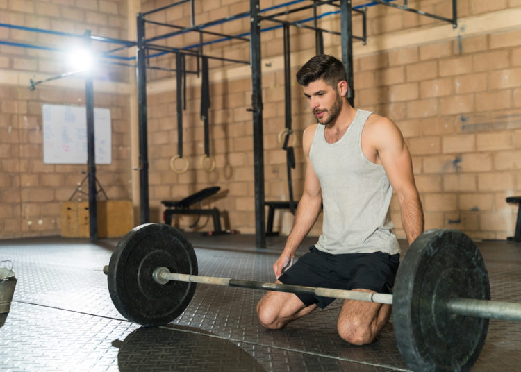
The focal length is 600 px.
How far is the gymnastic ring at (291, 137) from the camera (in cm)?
634.8
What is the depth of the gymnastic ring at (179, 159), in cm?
736.3
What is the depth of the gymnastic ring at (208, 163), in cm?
749.0
